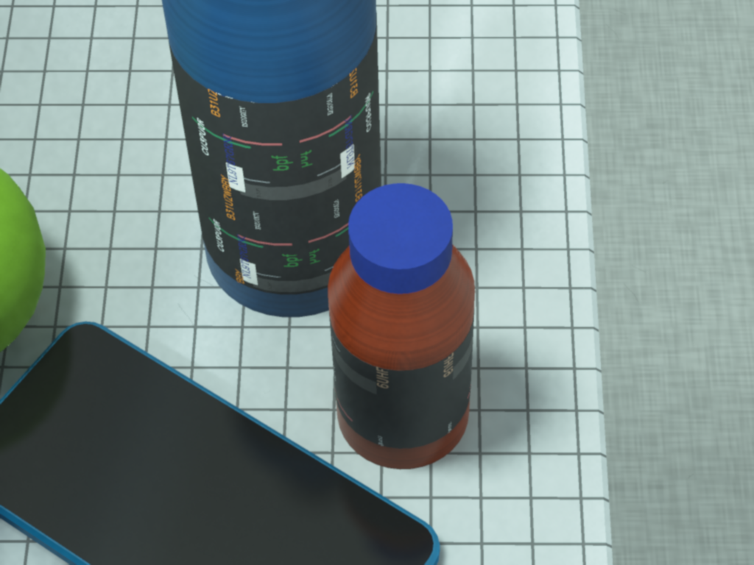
[request] please estimate depth for the bottle at (401, 329)
Reply in plain English.
[reply] Roughly 542 mm from the viewpoint.
[request] If you measured from the camera, how much farther would the spot at pixel (661, 532) be than the spot at pixel (476, 296)? Reply in plain English.
[reply] About 966 mm further away.
[request] The spot at pixel (300, 519) — depth? Reply in plain English.
[reply] About 593 mm from the camera.
